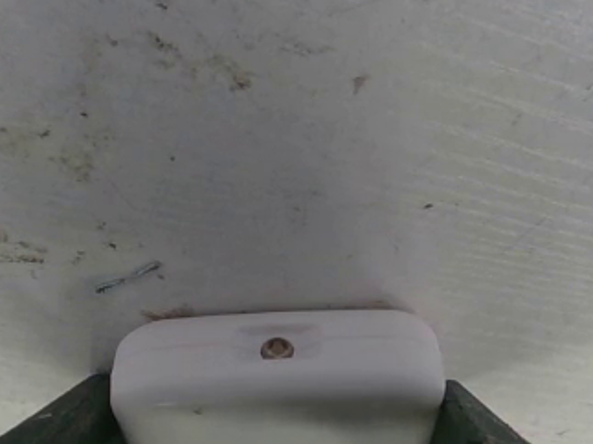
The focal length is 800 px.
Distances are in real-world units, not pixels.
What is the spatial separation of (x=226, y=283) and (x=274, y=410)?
0.071 feet

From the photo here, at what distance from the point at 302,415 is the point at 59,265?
0.045m

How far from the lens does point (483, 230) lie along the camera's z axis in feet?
0.392

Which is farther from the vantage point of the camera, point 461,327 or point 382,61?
point 461,327

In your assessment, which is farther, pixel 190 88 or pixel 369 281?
pixel 369 281

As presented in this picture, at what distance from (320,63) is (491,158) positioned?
0.028 m

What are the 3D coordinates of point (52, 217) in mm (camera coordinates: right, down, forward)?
(-34, 0, 113)

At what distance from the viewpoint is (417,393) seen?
125 millimetres

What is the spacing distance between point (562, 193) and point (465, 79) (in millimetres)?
27

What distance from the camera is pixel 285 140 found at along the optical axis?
4.12 inches

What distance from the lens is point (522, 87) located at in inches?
3.93

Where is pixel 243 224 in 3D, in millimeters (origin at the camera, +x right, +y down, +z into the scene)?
(-8, 1, 116)

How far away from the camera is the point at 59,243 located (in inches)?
4.61

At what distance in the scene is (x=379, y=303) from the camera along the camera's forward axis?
13.2 centimetres

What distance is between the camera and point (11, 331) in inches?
5.23

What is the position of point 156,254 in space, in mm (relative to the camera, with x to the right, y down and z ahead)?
(-21, 5, 120)

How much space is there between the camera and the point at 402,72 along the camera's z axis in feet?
0.320

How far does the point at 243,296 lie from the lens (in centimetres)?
12.9

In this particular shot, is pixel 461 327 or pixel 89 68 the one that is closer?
pixel 89 68

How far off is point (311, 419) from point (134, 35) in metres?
0.067
